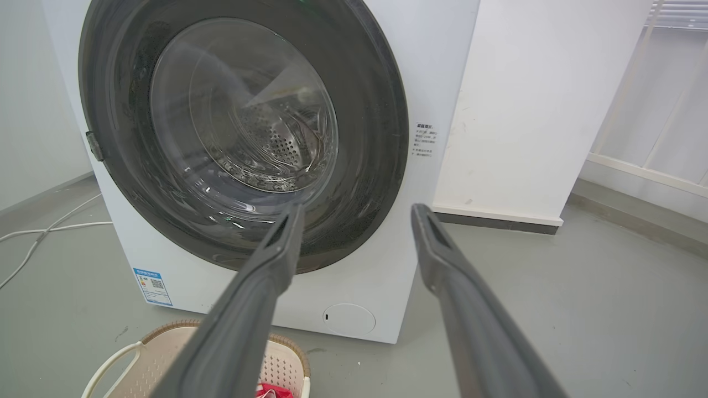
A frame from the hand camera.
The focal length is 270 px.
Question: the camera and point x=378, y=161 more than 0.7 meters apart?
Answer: no

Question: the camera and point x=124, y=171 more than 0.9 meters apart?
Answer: no

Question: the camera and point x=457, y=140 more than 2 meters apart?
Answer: no

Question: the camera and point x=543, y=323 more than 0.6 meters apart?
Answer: yes

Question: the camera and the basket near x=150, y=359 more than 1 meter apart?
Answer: no

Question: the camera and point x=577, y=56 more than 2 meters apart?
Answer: no

